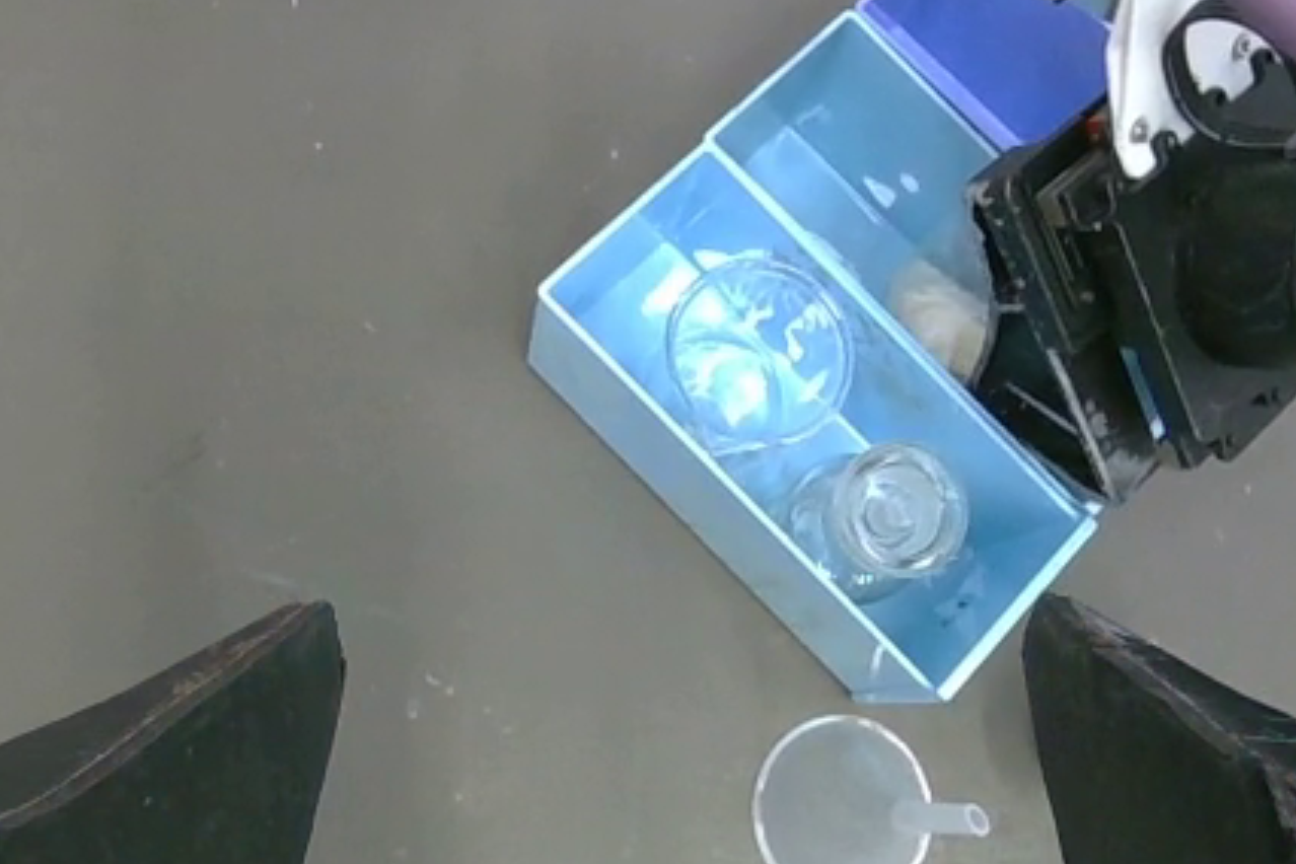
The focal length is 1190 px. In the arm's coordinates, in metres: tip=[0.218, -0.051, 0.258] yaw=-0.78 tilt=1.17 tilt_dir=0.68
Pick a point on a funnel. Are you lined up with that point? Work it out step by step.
Funnel: pixel (847, 816)
Spot straight below the gripper: (505, 745)
Error right in the image ≈ 0.117 m
Error up in the image ≈ -0.023 m
Image right, in the arm's axes = (cos(yaw), sin(yaw)) = (cos(-0.78), sin(-0.78)) = (0.711, -0.703)
Image up, in the arm's axes = (-sin(yaw), cos(yaw)) = (0.703, 0.711)
Move = error right × image right + error up × image up = 0.117 × (0.711, -0.703) + (-0.023) × (0.703, 0.711) = (0.067, -0.099) m
Goal = tip + move = (0.218, -0.051) + (0.067, -0.099) = (0.285, -0.150) m
Length of the move = √(0.067² + (-0.099)²) = 0.120 m
Lined up (within 0.02 m)? 0.120 ≥ 0.02, so no
